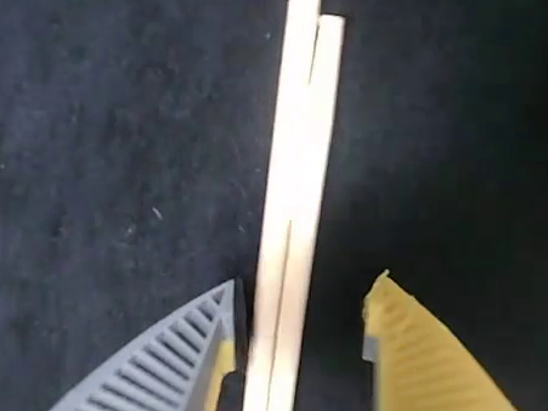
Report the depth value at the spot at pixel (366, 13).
10.7 cm
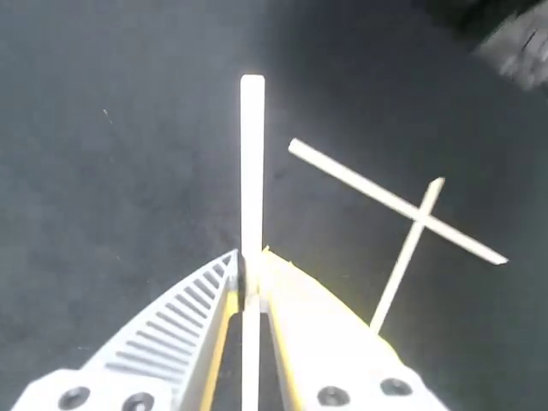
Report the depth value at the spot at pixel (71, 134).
30.0 cm
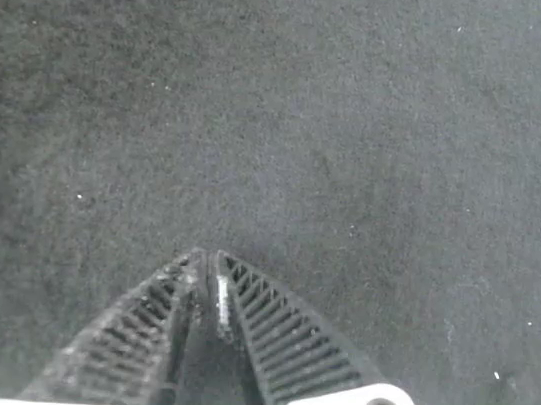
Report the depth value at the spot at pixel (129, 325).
10.0 cm
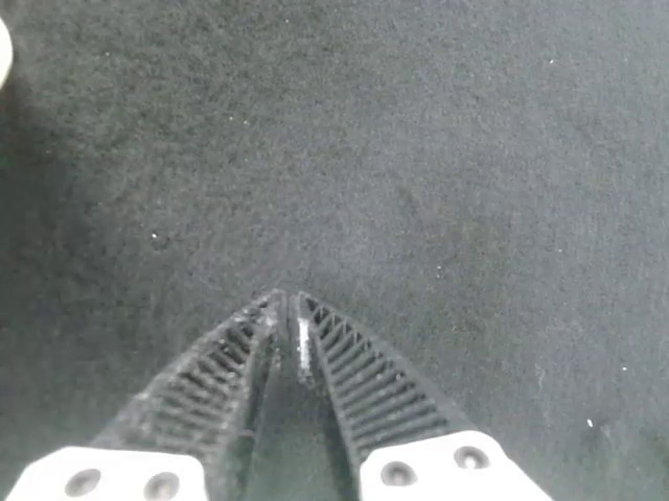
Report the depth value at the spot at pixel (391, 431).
8.7 cm
